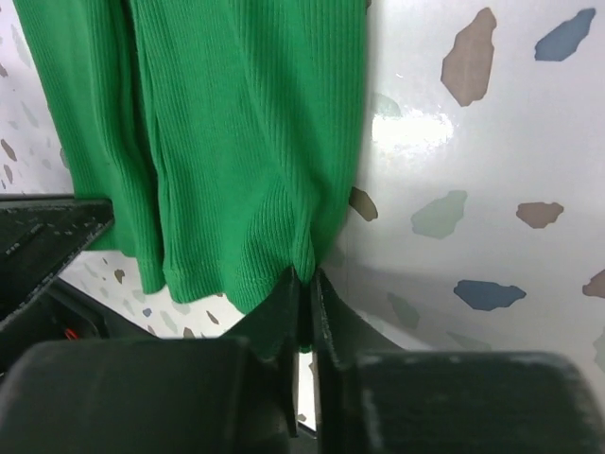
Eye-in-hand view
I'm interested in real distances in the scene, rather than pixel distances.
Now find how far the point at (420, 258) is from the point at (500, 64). 6.0 cm
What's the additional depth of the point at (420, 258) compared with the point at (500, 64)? 3.5 cm
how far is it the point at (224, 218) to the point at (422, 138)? 8.5 cm
